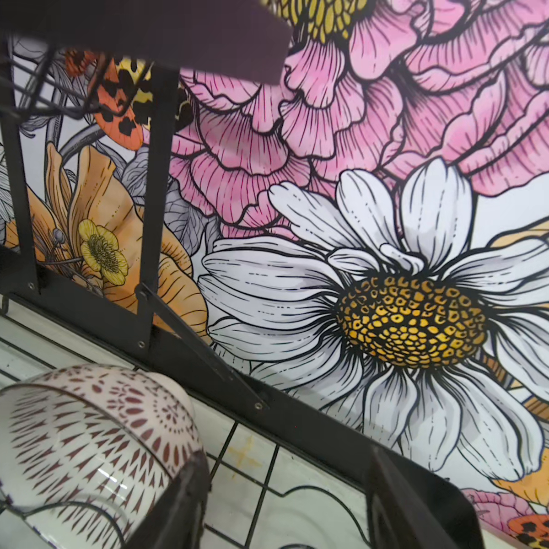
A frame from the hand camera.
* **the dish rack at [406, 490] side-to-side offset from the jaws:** right: 28 millimetres
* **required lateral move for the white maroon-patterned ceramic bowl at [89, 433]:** left
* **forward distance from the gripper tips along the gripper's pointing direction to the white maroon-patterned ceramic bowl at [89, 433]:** 69 millimetres
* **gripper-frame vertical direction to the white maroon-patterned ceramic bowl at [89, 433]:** down
